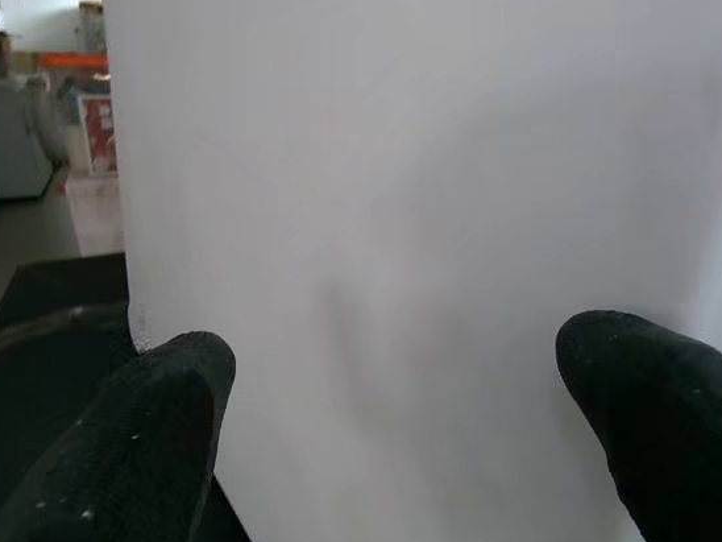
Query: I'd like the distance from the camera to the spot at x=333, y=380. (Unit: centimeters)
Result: 20.9 centimeters
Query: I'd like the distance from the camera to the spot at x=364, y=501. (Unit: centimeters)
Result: 20.3 centimeters
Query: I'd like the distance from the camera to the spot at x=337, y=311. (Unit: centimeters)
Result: 20.6 centimeters
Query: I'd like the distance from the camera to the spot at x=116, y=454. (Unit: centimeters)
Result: 6.3 centimeters
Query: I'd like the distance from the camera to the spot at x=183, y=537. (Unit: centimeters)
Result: 7.1 centimeters
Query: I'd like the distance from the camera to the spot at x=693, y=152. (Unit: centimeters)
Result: 8.8 centimeters
